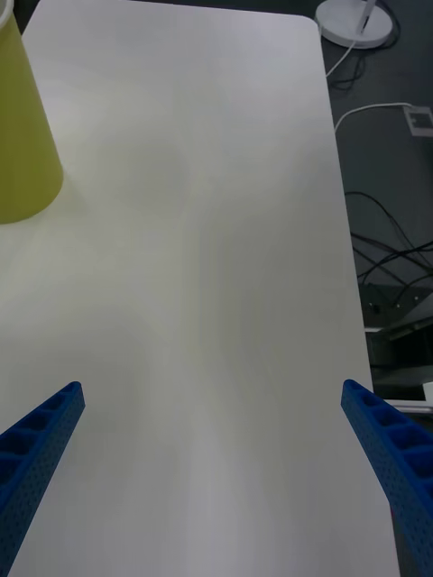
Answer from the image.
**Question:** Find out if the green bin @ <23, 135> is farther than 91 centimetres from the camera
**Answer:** No.

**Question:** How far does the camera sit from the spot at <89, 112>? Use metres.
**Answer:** About 0.61 metres.

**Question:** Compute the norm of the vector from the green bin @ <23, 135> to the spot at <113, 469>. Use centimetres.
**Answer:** Straight line: 38 centimetres.

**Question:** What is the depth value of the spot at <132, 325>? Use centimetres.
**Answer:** I'd say 44 centimetres.

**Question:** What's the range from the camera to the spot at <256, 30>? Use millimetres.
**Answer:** 730 millimetres.

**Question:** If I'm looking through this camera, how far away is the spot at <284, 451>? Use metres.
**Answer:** 0.38 metres, roughly.

